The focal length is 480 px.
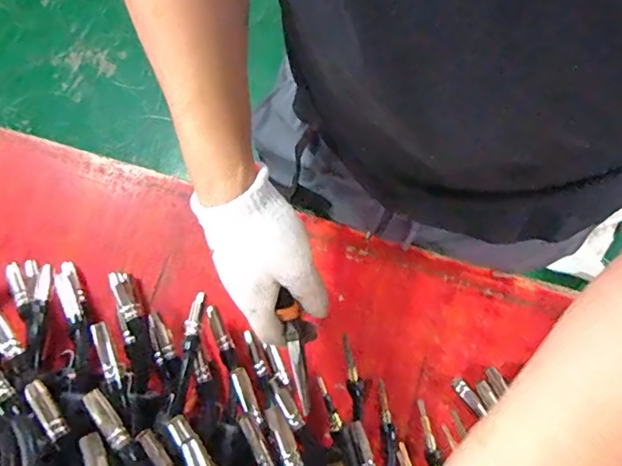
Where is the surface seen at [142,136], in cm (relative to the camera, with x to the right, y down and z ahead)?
(-49.9, -28.5, 143.3)

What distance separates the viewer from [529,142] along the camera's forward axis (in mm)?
338

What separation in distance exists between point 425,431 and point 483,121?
326mm

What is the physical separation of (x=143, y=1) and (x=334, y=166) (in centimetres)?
25.3

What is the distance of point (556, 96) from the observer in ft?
1.022

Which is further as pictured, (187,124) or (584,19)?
(187,124)

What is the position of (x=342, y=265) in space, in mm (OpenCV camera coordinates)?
(37, 39, 570)

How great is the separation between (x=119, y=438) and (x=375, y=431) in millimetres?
262

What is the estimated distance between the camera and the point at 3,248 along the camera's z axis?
59.9 centimetres

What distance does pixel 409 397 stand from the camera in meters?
0.539

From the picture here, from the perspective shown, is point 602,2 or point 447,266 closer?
point 602,2

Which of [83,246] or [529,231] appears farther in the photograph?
[83,246]

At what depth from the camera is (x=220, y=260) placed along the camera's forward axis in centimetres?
37.5

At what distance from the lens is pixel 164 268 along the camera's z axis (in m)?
0.585

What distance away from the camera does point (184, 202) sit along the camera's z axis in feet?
1.969

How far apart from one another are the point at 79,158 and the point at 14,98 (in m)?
1.070

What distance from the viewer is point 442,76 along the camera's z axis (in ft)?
1.134

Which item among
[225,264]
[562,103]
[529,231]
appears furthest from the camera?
[529,231]

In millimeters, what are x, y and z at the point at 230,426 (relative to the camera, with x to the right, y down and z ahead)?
(-80, 192, 481)

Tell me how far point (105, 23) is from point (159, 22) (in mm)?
1444

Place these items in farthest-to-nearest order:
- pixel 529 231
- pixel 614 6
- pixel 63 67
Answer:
1. pixel 63 67
2. pixel 529 231
3. pixel 614 6

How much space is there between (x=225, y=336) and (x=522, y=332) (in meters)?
0.332

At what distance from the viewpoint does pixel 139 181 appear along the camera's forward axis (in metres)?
0.607
